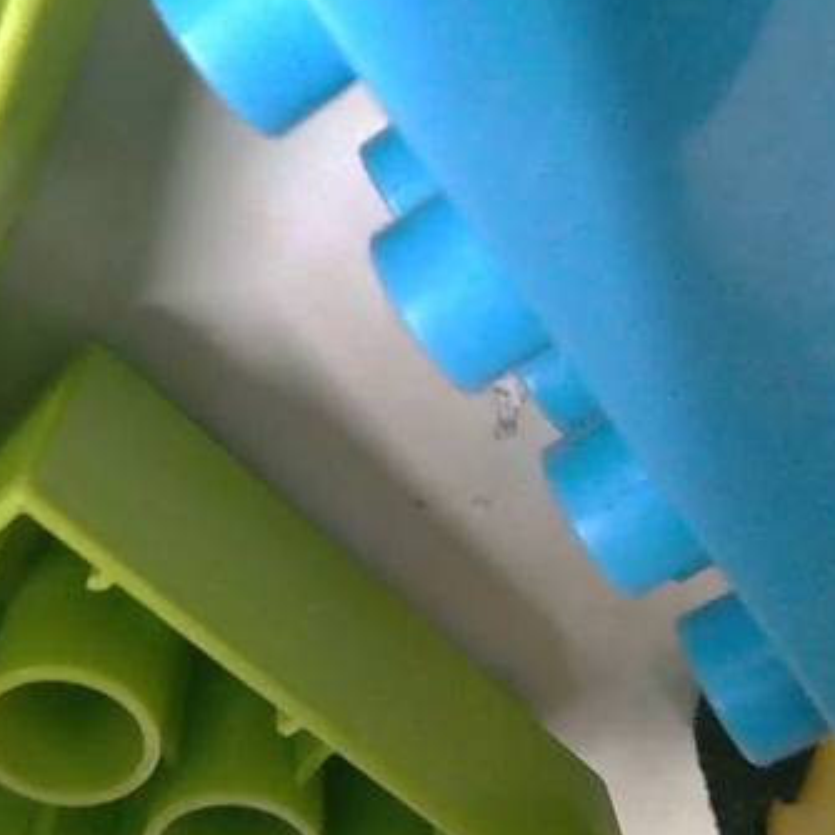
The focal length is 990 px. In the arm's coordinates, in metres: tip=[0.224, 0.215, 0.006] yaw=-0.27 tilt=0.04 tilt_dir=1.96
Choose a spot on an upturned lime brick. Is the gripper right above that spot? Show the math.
Upturned lime brick: pixel (233, 721)
Where the gripper would land: (314, 702)
Offset right in the image ≈ -0.006 m
Offset up in the image ≈ 0.013 m
Image right, in the arm's axes = (cos(yaw), sin(yaw)) = (cos(-0.27), sin(-0.27)) = (0.964, -0.267)
Image up, in the arm's axes = (-sin(yaw), cos(yaw)) = (0.267, 0.964)
Move = offset right · image right + offset up · image up = -0.006 · (0.964, -0.267) + 0.013 · (0.267, 0.964) = (-0.002, 0.014) m
Goal = tip + move = (0.224, 0.215) + (-0.002, 0.014) = (0.222, 0.229) m
Distance to move = √((-0.002)² + 0.014²) = 0.014 m
Lined up (within 0.02 m)? 0.014 < 0.02, so yes
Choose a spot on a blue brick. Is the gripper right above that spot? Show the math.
Blue brick: pixel (711, 223)
Where the gripper would land: (314, 702)
Offset right in the image ≈ 0.016 m
Offset up in the image ≈ 0.057 m
Image right, in the arm's axes = (cos(yaw), sin(yaw)) = (cos(-0.27), sin(-0.27)) = (0.964, -0.267)
Image up, in the arm's axes = (-sin(yaw), cos(yaw)) = (0.267, 0.964)
Move = offset right · image right + offset up · image up = 0.016 · (0.964, -0.267) + 0.057 · (0.267, 0.964) = (0.031, 0.051) m
Goal = tip + move = (0.224, 0.215) + (0.031, 0.051) = (0.255, 0.266) m
Distance to move = √(0.031² + 0.051²) = 0.060 m
Lined up (within 0.02 m)? 0.060 ≥ 0.02, so no
